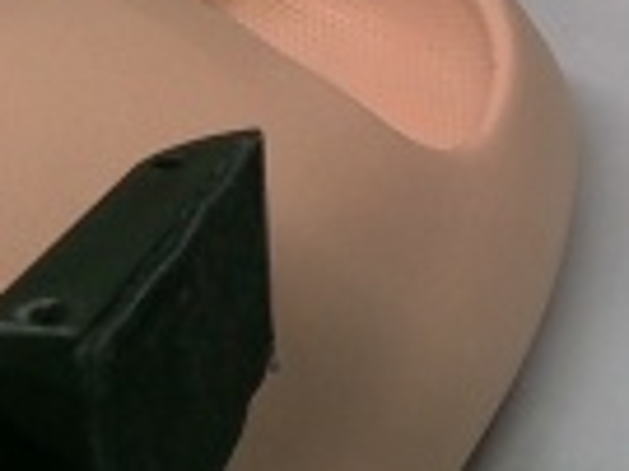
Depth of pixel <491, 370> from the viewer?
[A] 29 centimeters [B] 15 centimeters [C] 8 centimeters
[B]
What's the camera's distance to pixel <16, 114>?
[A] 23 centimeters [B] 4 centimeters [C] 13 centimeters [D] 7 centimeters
[C]
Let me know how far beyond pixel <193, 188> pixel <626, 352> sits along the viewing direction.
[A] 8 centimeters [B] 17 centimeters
[A]
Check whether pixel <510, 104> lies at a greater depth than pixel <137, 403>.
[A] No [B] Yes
[B]
